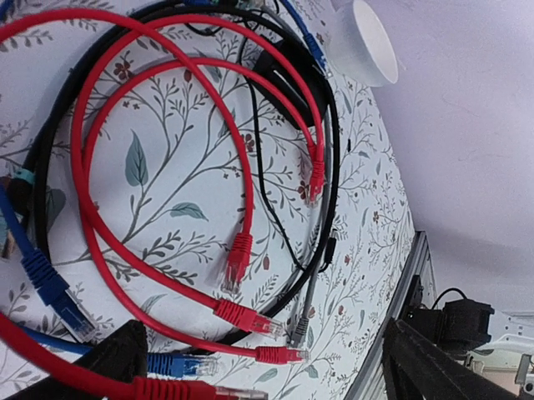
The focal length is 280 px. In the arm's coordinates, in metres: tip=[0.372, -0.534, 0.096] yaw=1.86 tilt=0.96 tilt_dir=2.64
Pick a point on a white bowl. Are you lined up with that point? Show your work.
White bowl: at (360, 53)
Spot straight below the gripper: (161, 300)
Error right in the image ≈ 0.176 m
Error up in the image ≈ 0.235 m
Image right, in the arm's axes = (cos(yaw), sin(yaw)) = (cos(1.86), sin(1.86)) = (-0.285, 0.958)
Image up, in the arm's axes = (-sin(yaw), cos(yaw)) = (-0.958, -0.285)
Move = error right * image right + error up * image up = 0.176 * (-0.285, 0.958) + 0.235 * (-0.958, -0.285) = (-0.275, 0.102) m
New position = tip + move = (0.372, -0.534) + (-0.275, 0.102) = (0.097, -0.432) m
Length of the move = sqrt((-0.275)^2 + 0.102^2) = 0.293 m
Lined up (within 0.02 m)? 0.293 >= 0.02, so no
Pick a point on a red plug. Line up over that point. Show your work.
Red plug: at (238, 262)
Spot straight below the gripper: (161, 300)
Error right in the image ≈ 0.052 m
Error up in the image ≈ 0.023 m
Image right, in the arm's axes = (cos(yaw), sin(yaw)) = (cos(1.86), sin(1.86)) = (-0.285, 0.958)
Image up, in the arm's axes = (-sin(yaw), cos(yaw)) = (-0.958, -0.285)
Move = error right * image right + error up * image up = 0.052 * (-0.285, 0.958) + 0.023 * (-0.958, -0.285) = (-0.037, 0.043) m
New position = tip + move = (0.372, -0.534) + (-0.037, 0.043) = (0.335, -0.491) m
Length of the move = sqrt((-0.037)^2 + 0.043^2) = 0.057 m
Lined up to begin with (within 0.02 m)? 0.057 >= 0.02, so no
